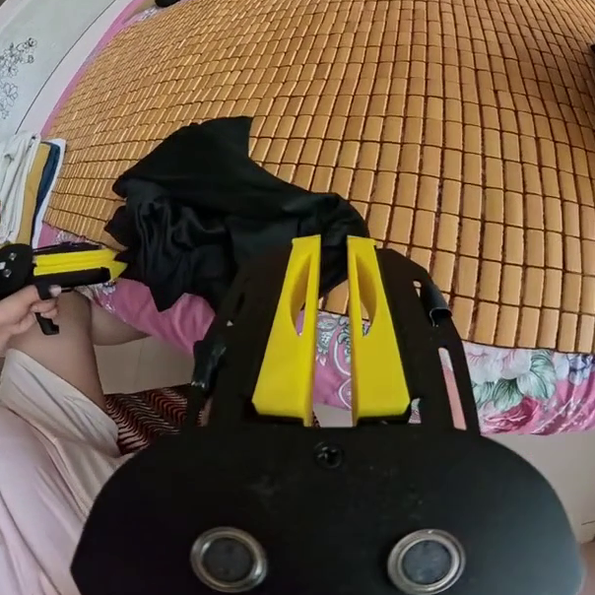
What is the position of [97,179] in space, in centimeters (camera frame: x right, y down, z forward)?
(-41.8, -21.1, 44.8)

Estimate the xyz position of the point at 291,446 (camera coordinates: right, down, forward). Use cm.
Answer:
(-0.2, 3.1, 5.3)

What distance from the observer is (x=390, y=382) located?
0.067m

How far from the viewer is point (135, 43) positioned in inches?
22.00

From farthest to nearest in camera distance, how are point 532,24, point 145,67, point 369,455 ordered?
point 145,67 > point 532,24 > point 369,455

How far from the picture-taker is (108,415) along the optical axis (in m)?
0.404

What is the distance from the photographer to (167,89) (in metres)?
0.423

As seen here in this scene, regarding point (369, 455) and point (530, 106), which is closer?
point (369, 455)

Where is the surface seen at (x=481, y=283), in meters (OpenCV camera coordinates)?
(0.175, -0.007, 0.228)

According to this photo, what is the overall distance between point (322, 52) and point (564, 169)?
0.395m

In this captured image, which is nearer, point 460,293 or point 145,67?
point 460,293

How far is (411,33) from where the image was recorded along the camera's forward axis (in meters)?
0.269

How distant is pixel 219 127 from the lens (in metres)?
0.333

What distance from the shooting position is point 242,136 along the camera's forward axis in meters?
0.330

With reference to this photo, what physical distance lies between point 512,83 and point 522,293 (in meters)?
0.288

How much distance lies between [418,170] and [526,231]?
0.134m

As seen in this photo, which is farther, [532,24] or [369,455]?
[532,24]

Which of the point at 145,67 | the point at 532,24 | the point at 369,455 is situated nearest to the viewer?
the point at 369,455

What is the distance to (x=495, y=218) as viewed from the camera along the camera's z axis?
0.224m

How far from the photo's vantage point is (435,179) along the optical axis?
24.6cm

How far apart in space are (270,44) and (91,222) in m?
0.466

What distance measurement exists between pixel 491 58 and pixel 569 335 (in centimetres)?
38.5

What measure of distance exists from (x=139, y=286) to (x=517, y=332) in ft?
1.509
